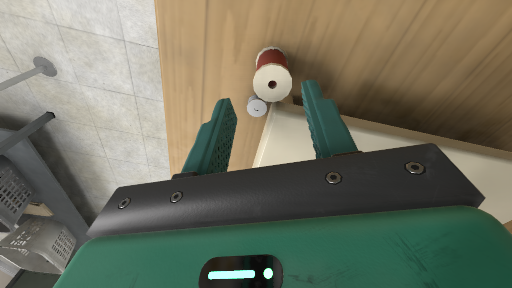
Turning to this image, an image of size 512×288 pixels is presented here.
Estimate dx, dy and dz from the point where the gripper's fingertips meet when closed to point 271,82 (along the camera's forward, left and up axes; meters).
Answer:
(0.009, -0.004, 0.017)

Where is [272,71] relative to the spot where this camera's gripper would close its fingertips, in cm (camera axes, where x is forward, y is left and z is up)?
(-0.1, -0.4, 2.2)

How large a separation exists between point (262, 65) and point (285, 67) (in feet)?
0.058

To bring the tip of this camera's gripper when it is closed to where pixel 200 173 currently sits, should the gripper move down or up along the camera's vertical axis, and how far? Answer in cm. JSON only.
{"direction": "down", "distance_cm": 4.4}

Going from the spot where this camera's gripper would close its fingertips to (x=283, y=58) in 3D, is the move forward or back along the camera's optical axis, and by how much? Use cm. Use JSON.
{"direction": "forward", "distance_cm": 2.1}

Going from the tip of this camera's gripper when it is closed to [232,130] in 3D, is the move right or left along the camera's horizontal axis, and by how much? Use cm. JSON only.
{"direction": "left", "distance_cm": 2.4}

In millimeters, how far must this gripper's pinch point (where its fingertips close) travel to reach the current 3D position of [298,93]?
74

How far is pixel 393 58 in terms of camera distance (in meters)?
0.184

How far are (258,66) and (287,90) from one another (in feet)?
0.102

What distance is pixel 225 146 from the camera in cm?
12.1

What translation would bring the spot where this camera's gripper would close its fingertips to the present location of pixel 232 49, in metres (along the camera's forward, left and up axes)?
(0.036, 0.029, 0.055)

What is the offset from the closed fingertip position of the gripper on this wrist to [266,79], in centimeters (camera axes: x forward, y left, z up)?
(0.4, 0.0, 1.7)

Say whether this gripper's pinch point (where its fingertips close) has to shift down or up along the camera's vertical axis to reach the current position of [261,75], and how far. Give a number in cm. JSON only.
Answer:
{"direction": "up", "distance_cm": 2.0}

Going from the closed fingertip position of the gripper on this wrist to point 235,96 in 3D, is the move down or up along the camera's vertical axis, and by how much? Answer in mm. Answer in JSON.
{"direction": "up", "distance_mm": 20}

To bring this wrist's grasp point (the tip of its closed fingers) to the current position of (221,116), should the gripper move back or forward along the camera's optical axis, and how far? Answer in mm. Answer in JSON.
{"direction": "back", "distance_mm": 20}

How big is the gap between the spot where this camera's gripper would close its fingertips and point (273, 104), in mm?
18

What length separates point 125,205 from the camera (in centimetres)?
7.1

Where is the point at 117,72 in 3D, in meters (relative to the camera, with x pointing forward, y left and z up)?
(1.108, 0.751, 0.388)

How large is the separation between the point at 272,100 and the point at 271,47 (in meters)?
0.052

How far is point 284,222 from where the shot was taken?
5.3cm
